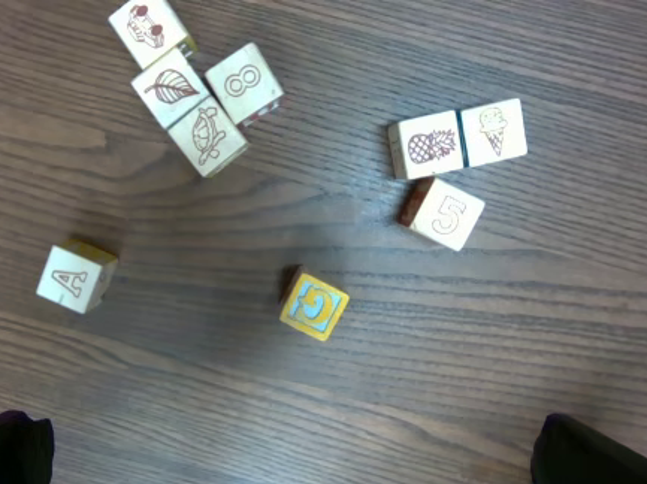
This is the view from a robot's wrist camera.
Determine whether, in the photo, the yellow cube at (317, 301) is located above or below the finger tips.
Above
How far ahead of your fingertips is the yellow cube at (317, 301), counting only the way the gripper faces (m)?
0.160 m
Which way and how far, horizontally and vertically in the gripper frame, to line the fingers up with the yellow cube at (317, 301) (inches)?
Right 0.9 in and down 2.3 in
